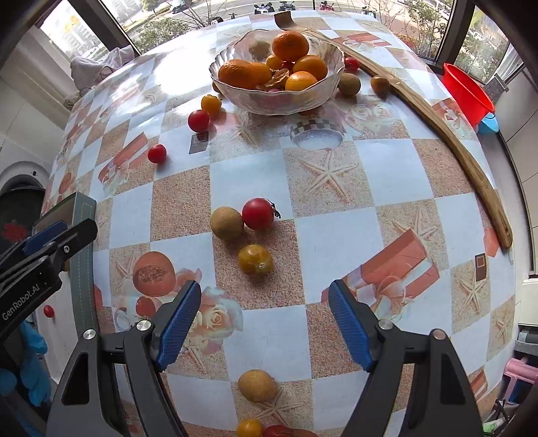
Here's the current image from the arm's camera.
To fit around the yellow-orange tomato at (255, 258), the fingers should spread 2.3 centimetres.
The distance between the lens and the yellow-orange tomato at (255, 258) is 13.4 centimetres.
Going straight from the long wooden strip at (413, 99) to the tan round fruit at (256, 384) covers 30.3 centimetres.
